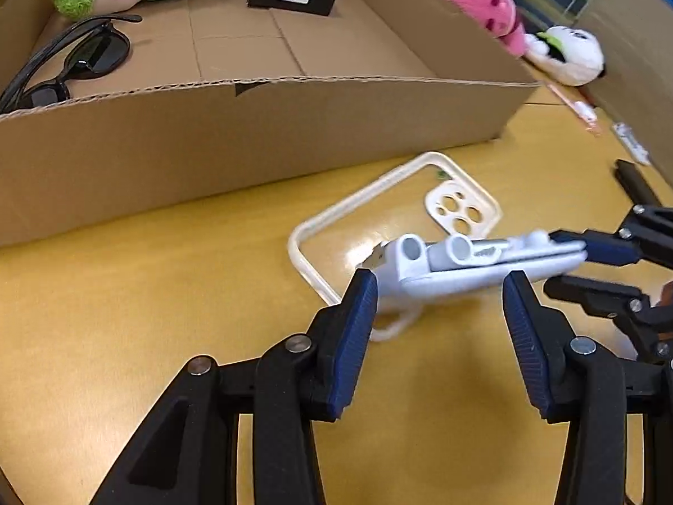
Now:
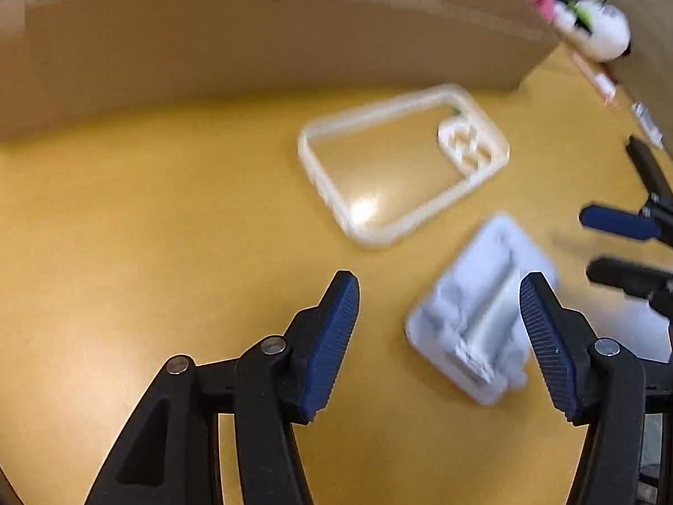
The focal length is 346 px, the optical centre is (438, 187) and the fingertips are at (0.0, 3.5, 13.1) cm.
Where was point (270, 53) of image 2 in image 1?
[243, 148]
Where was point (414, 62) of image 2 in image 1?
[391, 132]
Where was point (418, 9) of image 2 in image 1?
[391, 80]
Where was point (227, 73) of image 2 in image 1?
[202, 174]
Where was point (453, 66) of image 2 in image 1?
[433, 129]
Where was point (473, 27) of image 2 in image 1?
[449, 86]
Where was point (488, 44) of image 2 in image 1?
[467, 102]
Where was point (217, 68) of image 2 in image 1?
[191, 170]
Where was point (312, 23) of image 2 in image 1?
[283, 113]
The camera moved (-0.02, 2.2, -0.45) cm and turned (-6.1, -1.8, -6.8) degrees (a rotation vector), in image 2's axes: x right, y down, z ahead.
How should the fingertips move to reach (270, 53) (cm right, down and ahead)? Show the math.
In image 1: (243, 148)
Lens distortion: too large to triangulate
Estimated depth ≈ 14.9 cm
Right of the camera ≈ -8.4 cm
Down from the camera ≈ -6.7 cm
Offset = (right, down, depth) − fingertips = (-8.4, -6.7, 14.9) − (0.0, 3.5, 13.1) = (-8.4, -10.2, 1.8) cm
Between the fingers? no
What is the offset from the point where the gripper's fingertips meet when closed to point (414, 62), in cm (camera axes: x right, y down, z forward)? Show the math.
In image 1: (391, 132)
Lens distortion: too large to triangulate
Estimated depth ≈ 22.1 cm
Right of the camera ≈ -1.7 cm
Down from the camera ≈ -8.4 cm
Offset = (right, down, depth) − fingertips = (-1.7, -8.4, 22.1) − (0.0, 3.5, 13.1) = (-1.7, -11.9, 9.0) cm
Between the fingers? no
